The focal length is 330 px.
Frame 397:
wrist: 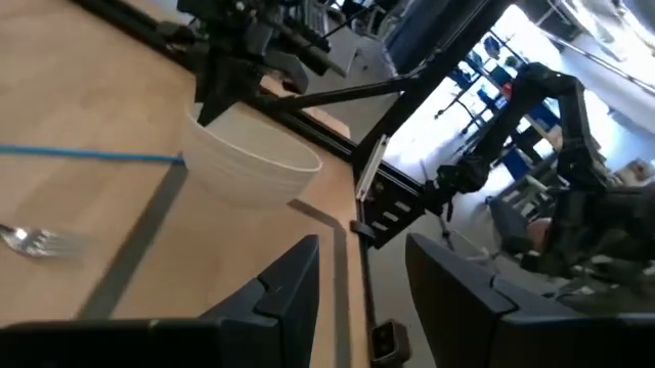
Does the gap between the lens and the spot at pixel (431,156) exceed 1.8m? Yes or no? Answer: Yes.
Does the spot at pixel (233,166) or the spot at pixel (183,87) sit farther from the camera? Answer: spot at pixel (183,87)
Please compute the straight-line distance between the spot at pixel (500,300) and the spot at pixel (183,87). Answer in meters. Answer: 0.63
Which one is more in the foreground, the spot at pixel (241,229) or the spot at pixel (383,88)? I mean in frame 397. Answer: spot at pixel (241,229)
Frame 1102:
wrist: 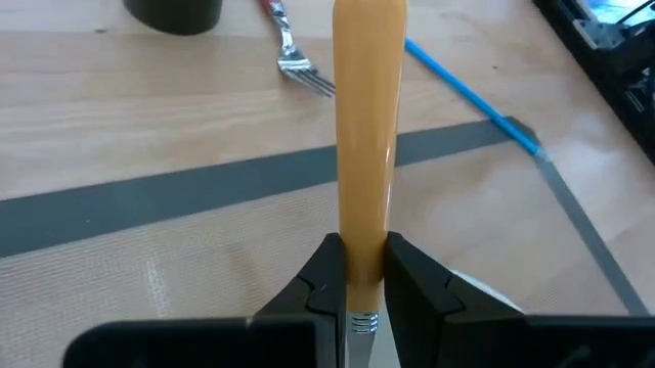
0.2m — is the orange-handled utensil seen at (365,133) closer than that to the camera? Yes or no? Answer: Yes.
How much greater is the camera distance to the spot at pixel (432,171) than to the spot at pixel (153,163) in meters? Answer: 0.08
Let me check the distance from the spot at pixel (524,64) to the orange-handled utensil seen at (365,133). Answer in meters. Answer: 0.38
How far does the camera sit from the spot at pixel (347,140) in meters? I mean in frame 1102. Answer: 0.08
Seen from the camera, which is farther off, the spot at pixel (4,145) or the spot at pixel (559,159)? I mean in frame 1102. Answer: spot at pixel (559,159)
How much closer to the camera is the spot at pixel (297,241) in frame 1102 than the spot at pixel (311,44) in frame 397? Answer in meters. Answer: 0.78
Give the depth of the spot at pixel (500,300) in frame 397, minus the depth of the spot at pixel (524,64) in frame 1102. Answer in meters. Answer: -0.31
